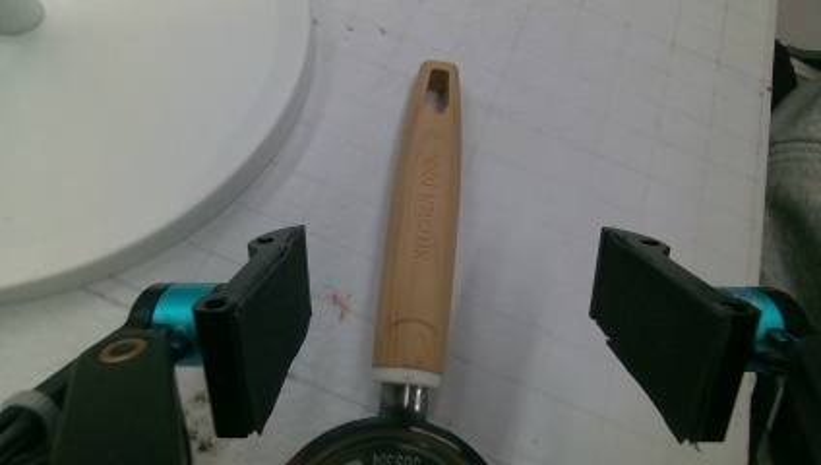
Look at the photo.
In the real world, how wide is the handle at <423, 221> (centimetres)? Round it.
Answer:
about 2 cm
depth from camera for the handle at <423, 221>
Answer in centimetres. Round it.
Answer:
about 14 cm
